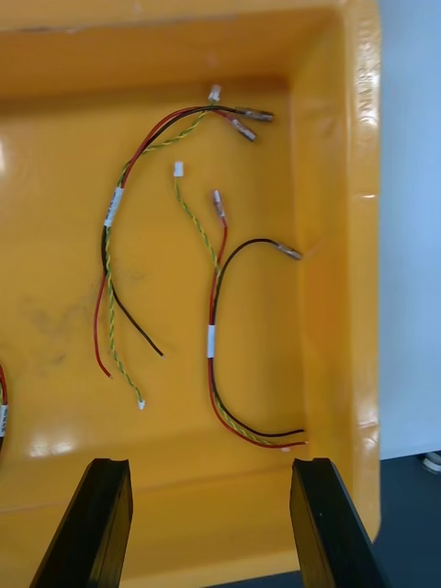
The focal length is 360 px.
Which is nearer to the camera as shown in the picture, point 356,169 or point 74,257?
point 356,169

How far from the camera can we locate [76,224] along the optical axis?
0.714 ft

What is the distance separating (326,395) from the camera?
0.23m

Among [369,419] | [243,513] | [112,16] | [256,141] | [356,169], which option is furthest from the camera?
[243,513]

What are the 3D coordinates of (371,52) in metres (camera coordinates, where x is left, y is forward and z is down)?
(-0.068, 0.153, -0.103)

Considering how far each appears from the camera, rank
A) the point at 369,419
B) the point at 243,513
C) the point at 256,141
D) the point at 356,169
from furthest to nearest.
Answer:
the point at 243,513 > the point at 256,141 > the point at 369,419 > the point at 356,169

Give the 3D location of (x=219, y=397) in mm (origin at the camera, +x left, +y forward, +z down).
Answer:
(-5, 255, 73)

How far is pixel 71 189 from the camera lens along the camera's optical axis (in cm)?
21.3

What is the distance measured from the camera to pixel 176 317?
23.8 centimetres

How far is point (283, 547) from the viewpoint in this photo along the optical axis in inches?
8.63

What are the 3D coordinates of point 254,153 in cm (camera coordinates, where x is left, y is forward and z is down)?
(-2.5, 21.9, -8.5)

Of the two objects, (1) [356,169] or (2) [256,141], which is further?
(2) [256,141]

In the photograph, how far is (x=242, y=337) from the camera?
0.25 meters

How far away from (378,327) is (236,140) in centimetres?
13.3

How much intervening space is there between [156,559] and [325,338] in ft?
0.56

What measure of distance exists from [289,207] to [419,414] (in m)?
0.19

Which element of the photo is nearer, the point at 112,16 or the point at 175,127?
the point at 112,16

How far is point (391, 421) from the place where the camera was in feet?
0.91

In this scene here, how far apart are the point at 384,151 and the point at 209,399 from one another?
0.658ft

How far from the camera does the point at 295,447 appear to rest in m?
0.27

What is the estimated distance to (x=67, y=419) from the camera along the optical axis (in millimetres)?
247

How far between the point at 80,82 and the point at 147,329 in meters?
0.15

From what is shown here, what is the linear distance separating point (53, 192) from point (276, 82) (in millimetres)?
145
